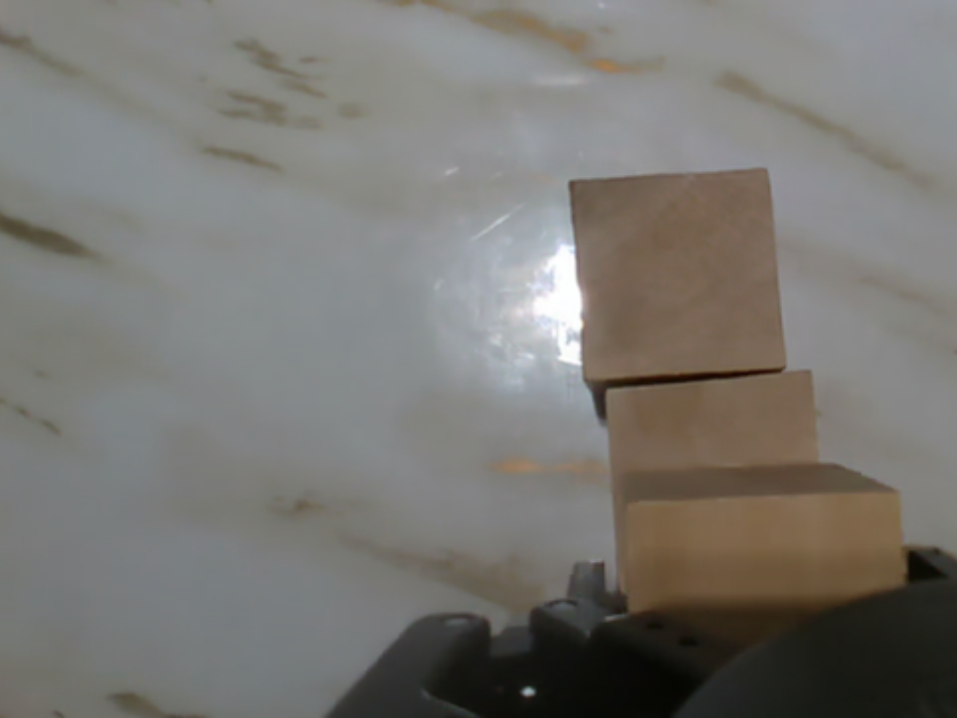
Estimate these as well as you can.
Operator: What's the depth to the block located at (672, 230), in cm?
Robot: That's 25.8cm.
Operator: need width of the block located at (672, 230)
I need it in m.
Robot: I'd say 0.055m.
